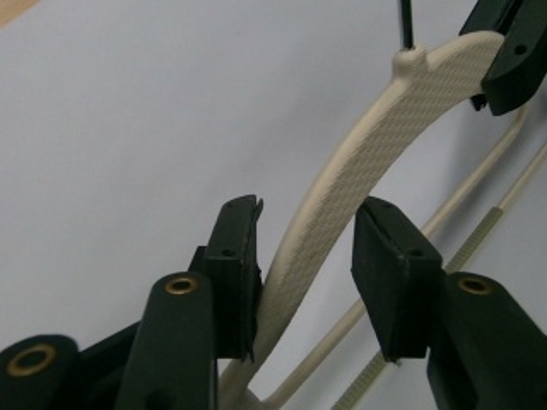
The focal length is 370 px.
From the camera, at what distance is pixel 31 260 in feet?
0.714

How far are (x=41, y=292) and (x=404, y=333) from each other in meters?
0.205

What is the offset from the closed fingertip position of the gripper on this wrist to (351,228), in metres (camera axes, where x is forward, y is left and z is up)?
(0.106, -0.038, -0.006)

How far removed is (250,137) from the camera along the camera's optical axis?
0.859 ft

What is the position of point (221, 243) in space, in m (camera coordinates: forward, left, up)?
(0.084, 0.012, -0.009)

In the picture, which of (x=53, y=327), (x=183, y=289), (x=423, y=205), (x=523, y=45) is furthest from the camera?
(x=423, y=205)

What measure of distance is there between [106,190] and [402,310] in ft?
0.713

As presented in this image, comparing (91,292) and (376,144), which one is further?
(91,292)

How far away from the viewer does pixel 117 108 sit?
28.5 cm

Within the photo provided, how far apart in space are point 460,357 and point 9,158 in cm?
30.5

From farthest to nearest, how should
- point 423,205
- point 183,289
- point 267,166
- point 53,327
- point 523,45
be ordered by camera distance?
point 267,166 > point 423,205 > point 53,327 > point 523,45 > point 183,289

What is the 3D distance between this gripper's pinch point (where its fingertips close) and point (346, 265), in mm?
102

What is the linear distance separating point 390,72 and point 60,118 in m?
0.258

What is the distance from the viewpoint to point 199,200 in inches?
9.26

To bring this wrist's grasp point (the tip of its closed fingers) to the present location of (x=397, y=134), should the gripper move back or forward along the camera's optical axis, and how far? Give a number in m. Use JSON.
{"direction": "back", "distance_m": 0.029}

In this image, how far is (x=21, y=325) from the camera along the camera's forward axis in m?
0.197

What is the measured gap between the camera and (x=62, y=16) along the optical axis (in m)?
0.358

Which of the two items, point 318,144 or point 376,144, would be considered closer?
point 376,144

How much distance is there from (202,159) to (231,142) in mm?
24

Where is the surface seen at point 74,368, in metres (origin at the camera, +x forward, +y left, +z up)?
(0.058, 0.032, -0.026)

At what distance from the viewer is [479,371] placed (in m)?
0.055

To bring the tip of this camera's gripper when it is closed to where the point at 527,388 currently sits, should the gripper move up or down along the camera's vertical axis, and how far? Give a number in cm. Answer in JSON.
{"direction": "down", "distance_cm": 1.7}

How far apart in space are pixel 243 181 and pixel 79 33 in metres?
0.240

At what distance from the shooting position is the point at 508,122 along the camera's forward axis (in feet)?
0.839

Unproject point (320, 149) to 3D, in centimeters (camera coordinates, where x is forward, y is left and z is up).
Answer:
(25.3, -3.2, 3.8)

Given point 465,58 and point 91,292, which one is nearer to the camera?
point 465,58

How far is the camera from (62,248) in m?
0.221
